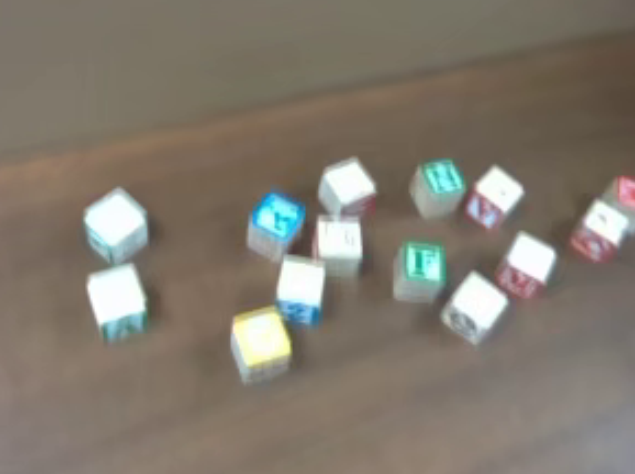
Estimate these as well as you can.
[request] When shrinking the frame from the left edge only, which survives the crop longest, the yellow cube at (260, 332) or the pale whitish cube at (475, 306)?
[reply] the pale whitish cube
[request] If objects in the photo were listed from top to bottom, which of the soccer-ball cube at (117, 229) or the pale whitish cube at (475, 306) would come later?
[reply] the pale whitish cube
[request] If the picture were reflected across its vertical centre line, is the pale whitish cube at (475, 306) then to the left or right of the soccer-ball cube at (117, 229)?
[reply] left
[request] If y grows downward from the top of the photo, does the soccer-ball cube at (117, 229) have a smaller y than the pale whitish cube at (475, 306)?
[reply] yes
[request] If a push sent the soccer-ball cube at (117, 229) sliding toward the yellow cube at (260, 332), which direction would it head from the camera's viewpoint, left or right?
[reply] right
